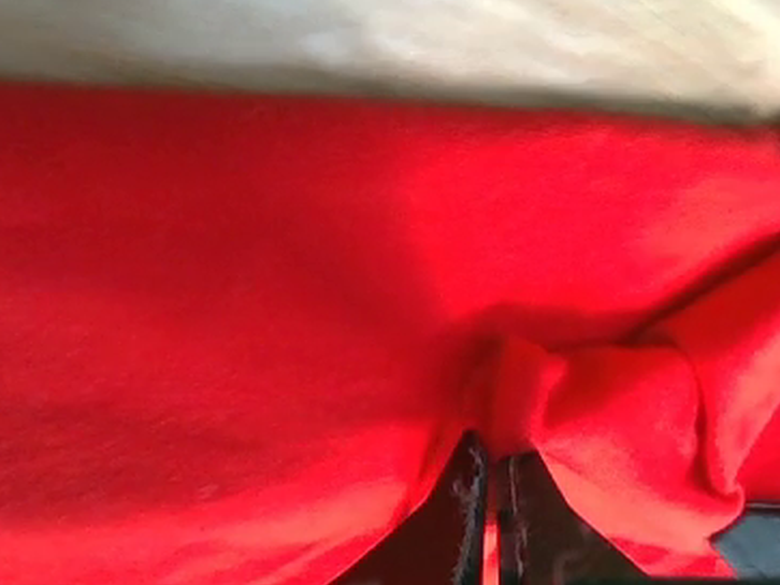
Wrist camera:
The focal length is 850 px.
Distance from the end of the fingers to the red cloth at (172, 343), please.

~6.4 centimetres.

